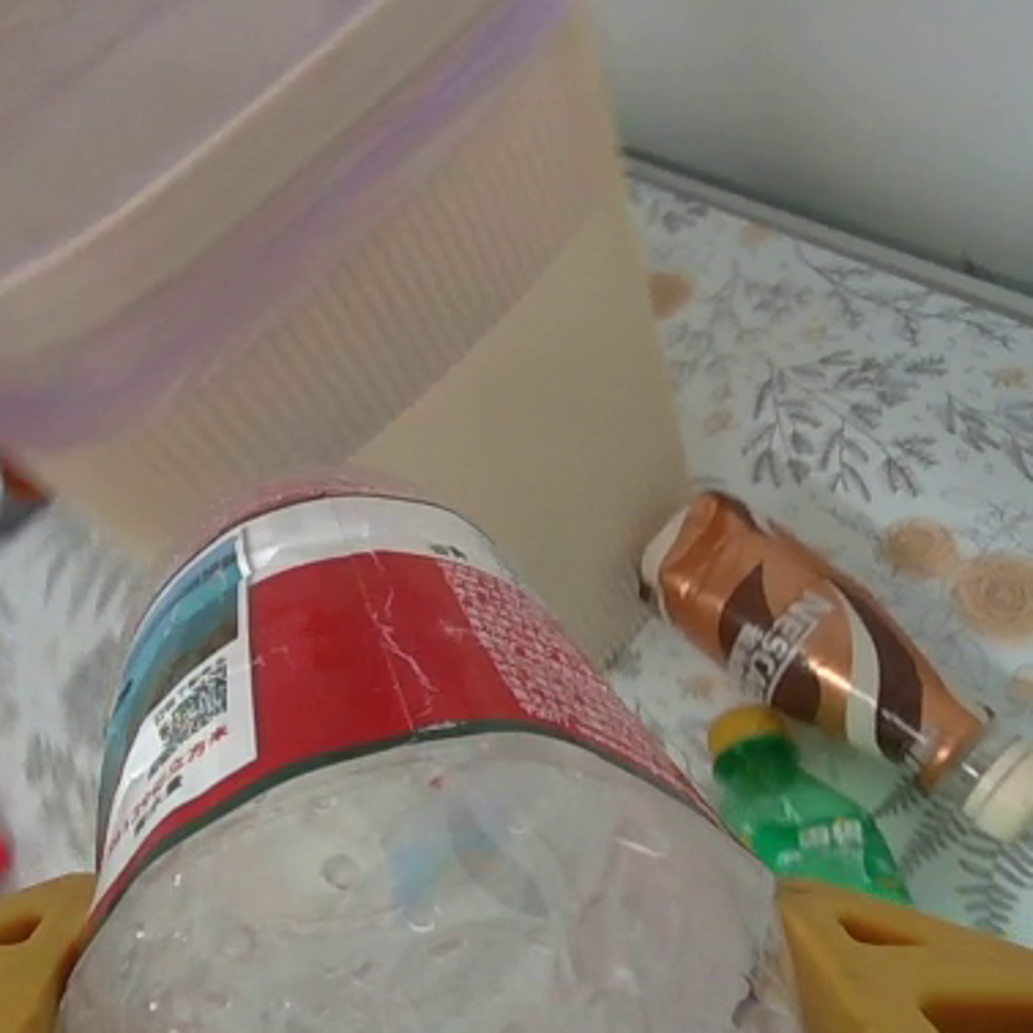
Sliding the brown bottle at (802, 638) over to the green bottle at (796, 818) would move it in the image in this vertical direction: down.
For the brown bottle at (802, 638) to be centred across the width of the image, it must move to the left.
